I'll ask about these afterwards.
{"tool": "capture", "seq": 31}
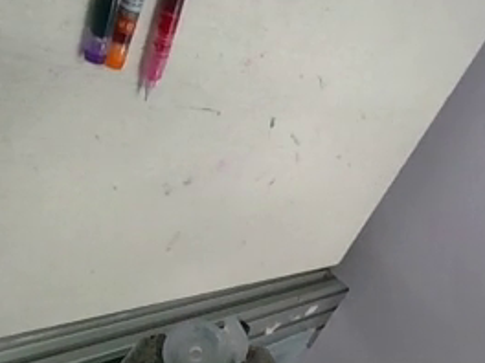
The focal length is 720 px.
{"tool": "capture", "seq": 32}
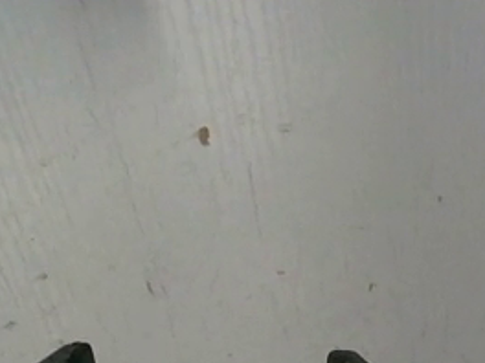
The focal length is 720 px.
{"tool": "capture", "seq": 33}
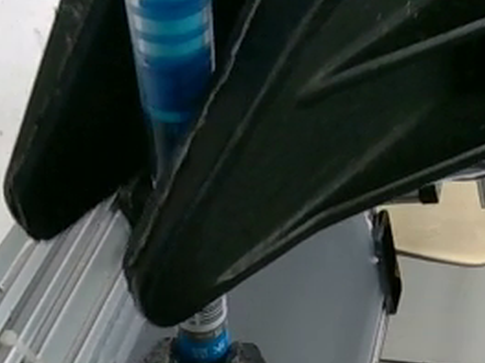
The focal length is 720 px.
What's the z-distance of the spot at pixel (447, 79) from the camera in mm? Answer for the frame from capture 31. 665 mm
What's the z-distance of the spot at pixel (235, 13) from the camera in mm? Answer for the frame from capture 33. 127 mm
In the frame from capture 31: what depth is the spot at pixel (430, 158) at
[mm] 761 mm
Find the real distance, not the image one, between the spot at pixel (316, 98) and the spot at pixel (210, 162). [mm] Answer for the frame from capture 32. 43 mm
